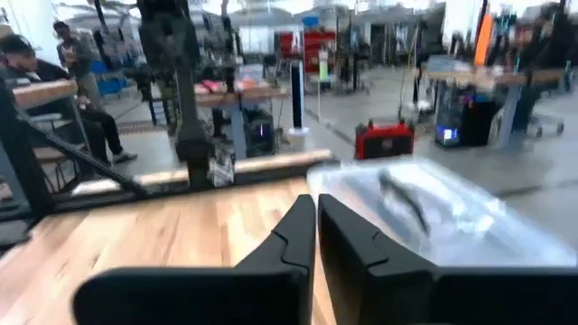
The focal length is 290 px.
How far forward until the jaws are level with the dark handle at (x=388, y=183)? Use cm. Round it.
25 cm
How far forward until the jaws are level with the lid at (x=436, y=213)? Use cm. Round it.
19 cm
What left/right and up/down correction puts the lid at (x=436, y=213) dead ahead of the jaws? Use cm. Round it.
15 cm to the right, then 11 cm down
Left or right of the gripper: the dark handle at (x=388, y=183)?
Right
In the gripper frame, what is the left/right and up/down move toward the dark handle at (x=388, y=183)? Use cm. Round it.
12 cm to the right, then 11 cm down
